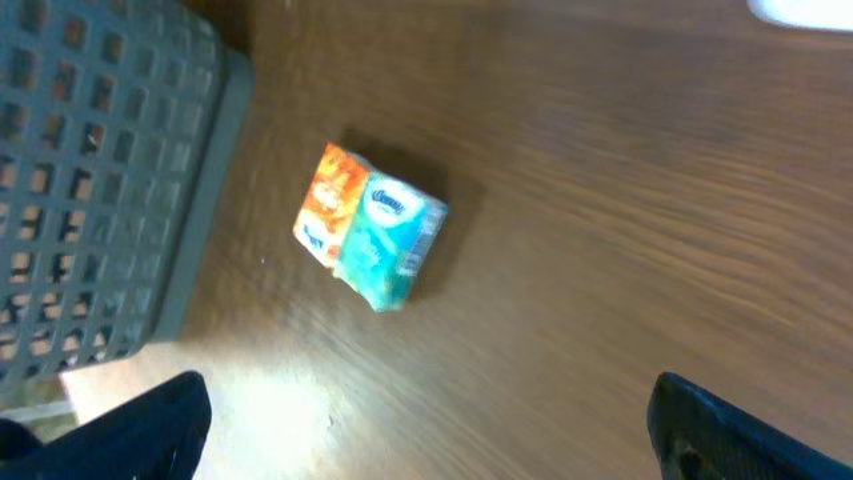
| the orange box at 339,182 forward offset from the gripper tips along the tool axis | 0.215 m |
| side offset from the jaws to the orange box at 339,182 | left by 0.059 m |
